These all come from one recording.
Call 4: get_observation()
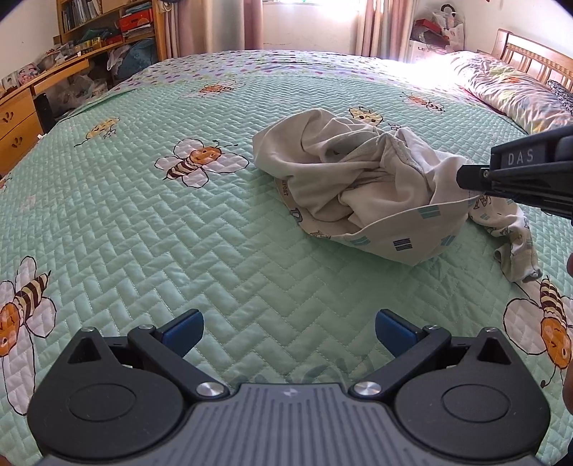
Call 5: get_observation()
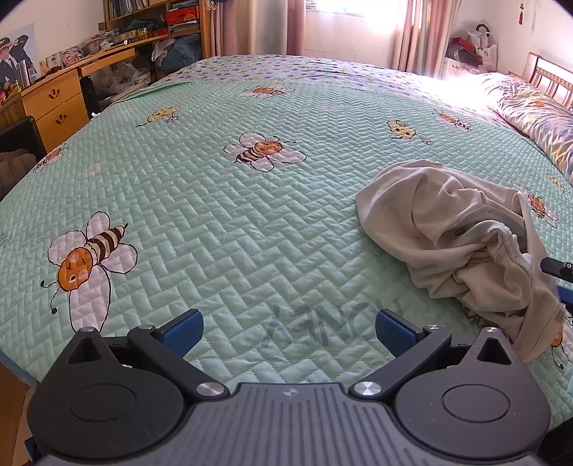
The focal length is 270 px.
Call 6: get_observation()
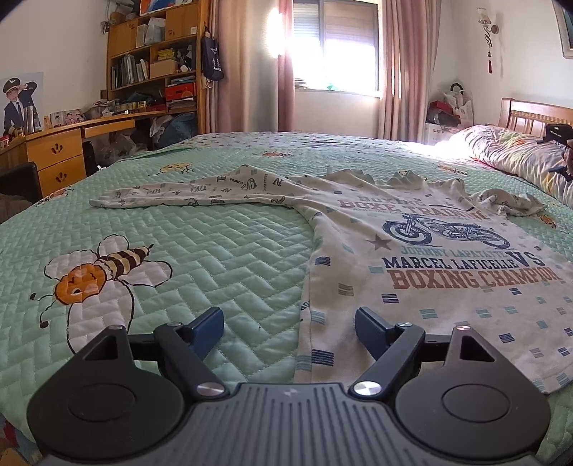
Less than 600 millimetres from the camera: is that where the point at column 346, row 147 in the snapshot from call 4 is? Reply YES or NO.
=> YES
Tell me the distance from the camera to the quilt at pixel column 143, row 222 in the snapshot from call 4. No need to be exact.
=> The camera is 250 millimetres from the quilt at pixel column 143, row 222 in the snapshot from call 4.
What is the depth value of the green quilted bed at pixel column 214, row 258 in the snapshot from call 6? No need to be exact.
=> Looks like 230 millimetres.
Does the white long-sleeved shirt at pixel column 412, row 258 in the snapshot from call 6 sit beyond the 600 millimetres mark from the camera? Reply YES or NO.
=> NO
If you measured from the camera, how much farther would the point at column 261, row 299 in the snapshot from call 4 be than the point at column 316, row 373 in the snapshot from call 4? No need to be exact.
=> Around 35 millimetres deeper.
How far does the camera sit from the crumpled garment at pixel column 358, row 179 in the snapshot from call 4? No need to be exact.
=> I'd say 238 millimetres.
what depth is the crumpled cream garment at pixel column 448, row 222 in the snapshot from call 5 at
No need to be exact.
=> It's 225 millimetres away.
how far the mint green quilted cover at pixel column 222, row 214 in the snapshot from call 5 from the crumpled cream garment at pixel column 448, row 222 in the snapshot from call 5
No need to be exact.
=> roughly 244 millimetres
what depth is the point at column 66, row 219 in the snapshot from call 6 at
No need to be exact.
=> The camera is 318 millimetres from the point at column 66, row 219 in the snapshot from call 6.
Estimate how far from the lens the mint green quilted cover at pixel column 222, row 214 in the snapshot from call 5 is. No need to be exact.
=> About 303 millimetres.
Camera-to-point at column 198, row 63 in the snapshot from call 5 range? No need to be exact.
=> I'd estimate 1084 millimetres.
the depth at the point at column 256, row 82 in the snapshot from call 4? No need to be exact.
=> 630 millimetres or so.
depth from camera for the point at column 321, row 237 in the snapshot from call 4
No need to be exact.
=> Approximately 239 millimetres.
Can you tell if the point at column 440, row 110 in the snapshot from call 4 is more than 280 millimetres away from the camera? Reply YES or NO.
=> YES
